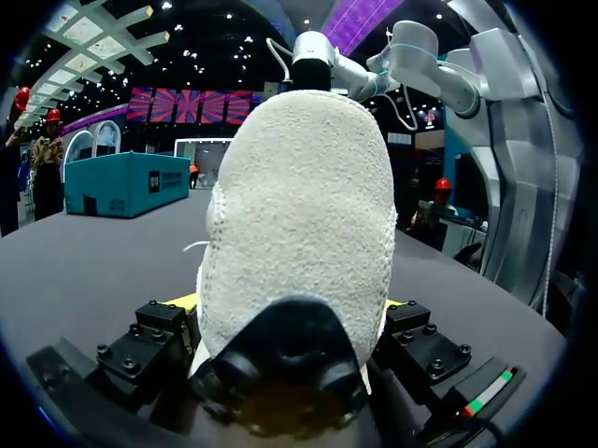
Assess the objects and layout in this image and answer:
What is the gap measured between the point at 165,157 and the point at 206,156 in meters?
5.133

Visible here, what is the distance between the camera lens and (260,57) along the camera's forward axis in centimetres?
394.9

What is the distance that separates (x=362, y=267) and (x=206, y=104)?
238.39 inches

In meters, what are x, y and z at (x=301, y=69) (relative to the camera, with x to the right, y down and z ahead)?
(0.016, -0.260, 0.259)

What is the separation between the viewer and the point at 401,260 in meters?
0.252

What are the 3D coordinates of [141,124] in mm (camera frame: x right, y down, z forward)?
(-4218, -2783, 3817)

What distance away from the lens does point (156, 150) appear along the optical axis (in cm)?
426.5

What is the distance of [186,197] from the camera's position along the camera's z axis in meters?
0.625

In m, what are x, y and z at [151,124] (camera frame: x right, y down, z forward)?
(-3.912, -2.771, 3.975)

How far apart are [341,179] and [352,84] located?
0.483 metres

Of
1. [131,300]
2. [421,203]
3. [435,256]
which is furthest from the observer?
[421,203]

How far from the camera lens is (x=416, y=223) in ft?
5.316

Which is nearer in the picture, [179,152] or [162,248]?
[162,248]

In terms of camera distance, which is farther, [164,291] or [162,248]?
[162,248]

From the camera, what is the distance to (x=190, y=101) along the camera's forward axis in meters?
4.239

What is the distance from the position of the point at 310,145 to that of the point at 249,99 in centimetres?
612.6

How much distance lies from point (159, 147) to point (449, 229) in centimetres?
609.0

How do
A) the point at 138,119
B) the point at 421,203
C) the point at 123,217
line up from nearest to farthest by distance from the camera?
the point at 123,217, the point at 421,203, the point at 138,119

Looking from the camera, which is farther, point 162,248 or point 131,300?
point 162,248

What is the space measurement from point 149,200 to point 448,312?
57.4 cm

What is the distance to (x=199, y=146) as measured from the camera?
472.4 centimetres

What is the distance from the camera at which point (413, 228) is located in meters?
1.662

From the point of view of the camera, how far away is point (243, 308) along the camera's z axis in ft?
0.168
